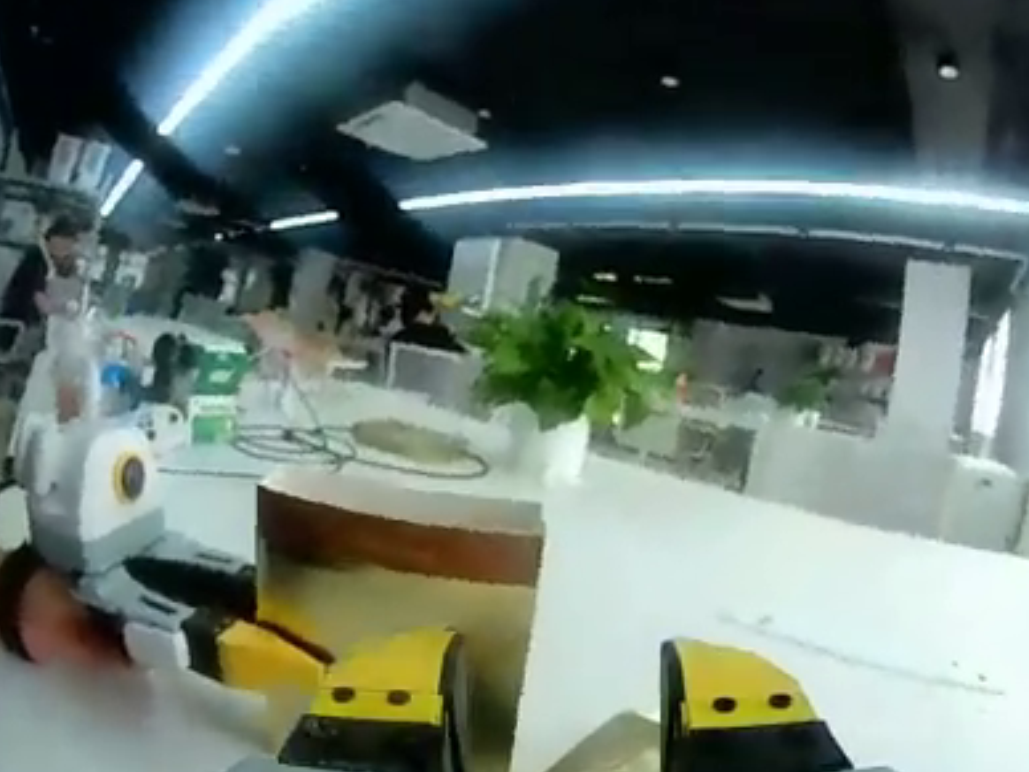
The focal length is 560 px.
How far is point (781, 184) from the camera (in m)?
3.851
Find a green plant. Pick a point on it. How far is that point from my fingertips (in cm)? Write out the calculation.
Where the fingertips would meet: at (630, 601), depth: about 12.8 cm
Green plant: at (558, 356), depth: about 90.7 cm
Forward = object depth - fingertip depth = 90.7 - 12.8 = 77.9 cm
Right of the fingertips: about -5.3 cm
Down from the fingertips: about -8.0 cm
Distance = sqrt(forward^2 + right^2 + down^2) = sqrt(77.9^2 + (-5.3)^2 + (-8.0)^2) = 78.5 cm
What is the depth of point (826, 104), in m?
2.871
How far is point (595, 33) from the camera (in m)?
2.680
